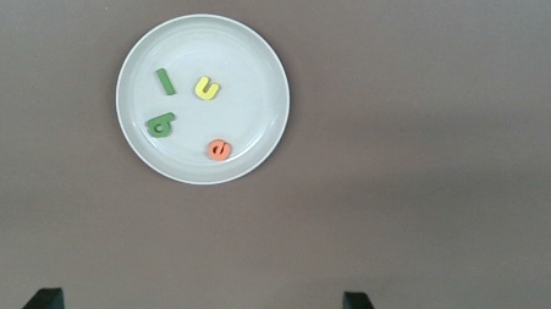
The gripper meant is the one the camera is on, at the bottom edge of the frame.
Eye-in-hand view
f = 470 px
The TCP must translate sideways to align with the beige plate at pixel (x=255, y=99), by 35 millimeters right.
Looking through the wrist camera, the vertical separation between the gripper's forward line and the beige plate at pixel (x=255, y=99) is 49 millimeters up.
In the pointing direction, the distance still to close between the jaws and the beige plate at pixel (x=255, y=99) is 407 millimeters.
